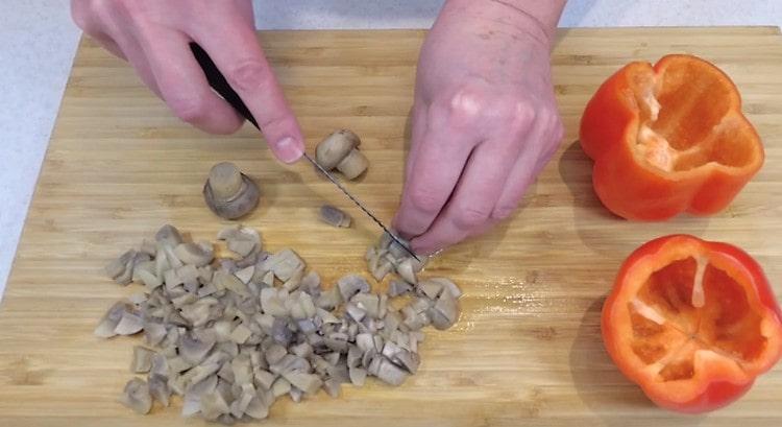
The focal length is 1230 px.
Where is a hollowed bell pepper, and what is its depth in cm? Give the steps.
Pixel: (668, 139)
Edge pixels: (581, 137), (760, 143)
Size in the image = sqrt((760 - 581)**2 + (143 - 137)**2) = 179 px
Actual size ~ 8.8 cm
Depth = focal length * actual size / size in the image = 1230 * 8.8 / 179 = 60.5 cm
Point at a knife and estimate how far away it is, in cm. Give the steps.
Pixel: (246, 114)
Edge pixels: (190, 49), (419, 260)
Size in the image = sqrt((419 - 190)**2 + (260 - 49)**2) = 311 px
Actual size ~ 14.3 cm
Depth = focal length * actual size / size in the image = 1230 * 14.3 / 311 = 56.6 cm
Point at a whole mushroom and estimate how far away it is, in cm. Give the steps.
Pixel: (229, 191)
Edge pixels: (212, 167), (247, 212)
Size in the image = sqrt((247 - 212)**2 + (212 - 167)**2) = 57 px
Actual size ~ 2.8 cm
Depth = focal length * actual size / size in the image = 1230 * 2.8 / 57 = 60.4 cm
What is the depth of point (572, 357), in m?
0.583
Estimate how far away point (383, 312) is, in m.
0.587
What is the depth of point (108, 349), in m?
0.587
